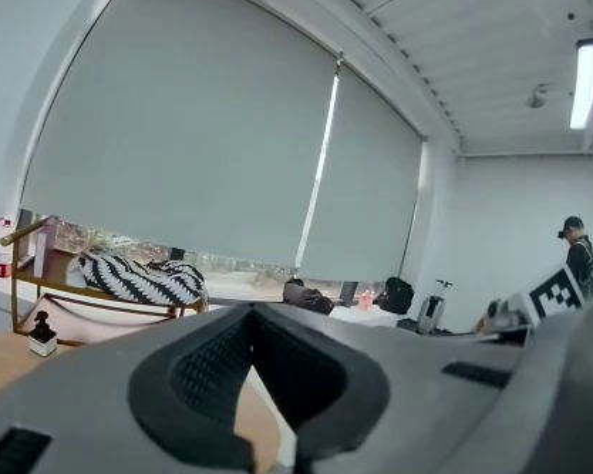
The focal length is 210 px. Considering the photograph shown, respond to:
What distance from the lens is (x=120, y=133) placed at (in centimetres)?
75.6

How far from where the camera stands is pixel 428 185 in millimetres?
2596

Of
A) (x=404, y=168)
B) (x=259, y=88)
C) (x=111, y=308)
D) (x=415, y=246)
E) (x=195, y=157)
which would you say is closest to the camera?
(x=111, y=308)

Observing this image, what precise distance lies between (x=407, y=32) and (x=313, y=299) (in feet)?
7.91

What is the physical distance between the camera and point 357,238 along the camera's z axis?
6.502 ft

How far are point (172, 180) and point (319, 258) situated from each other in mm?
1199

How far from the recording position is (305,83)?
4.455ft

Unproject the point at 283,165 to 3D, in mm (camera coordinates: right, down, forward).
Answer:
(-75, -469, 1374)

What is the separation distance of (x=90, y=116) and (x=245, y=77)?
94.1 centimetres

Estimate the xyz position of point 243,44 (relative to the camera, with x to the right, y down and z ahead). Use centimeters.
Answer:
(-28.2, -123.5, 102.6)

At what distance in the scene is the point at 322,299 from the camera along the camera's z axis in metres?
1.65

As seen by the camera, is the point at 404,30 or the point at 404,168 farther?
the point at 404,168

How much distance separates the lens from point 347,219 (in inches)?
72.67

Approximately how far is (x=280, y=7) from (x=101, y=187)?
1748 mm

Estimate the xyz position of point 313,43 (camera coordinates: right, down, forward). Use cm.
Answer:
(22.0, -153.1, 134.2)

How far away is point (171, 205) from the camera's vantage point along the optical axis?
1002 mm

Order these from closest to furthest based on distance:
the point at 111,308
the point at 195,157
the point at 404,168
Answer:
1. the point at 111,308
2. the point at 195,157
3. the point at 404,168

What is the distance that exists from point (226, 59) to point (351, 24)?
112.2 centimetres

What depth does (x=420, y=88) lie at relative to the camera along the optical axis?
6.166 feet

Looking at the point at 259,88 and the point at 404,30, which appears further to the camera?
the point at 404,30

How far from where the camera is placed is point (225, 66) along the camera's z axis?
99.5cm

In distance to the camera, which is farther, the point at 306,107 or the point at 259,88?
the point at 306,107

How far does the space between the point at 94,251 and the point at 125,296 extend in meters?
0.29
